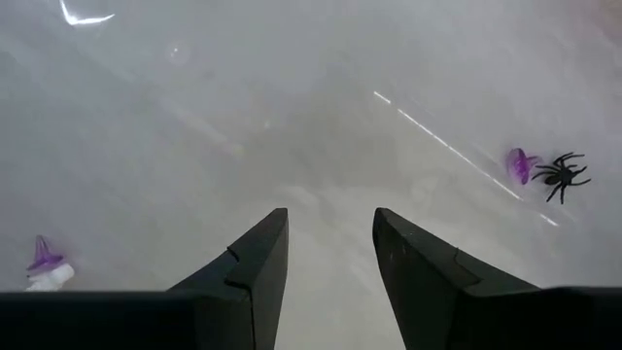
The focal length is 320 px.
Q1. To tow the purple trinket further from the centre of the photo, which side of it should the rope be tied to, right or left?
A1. right

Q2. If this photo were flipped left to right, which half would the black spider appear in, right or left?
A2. left

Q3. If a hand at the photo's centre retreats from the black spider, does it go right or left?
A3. left

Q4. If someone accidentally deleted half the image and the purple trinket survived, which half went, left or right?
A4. left

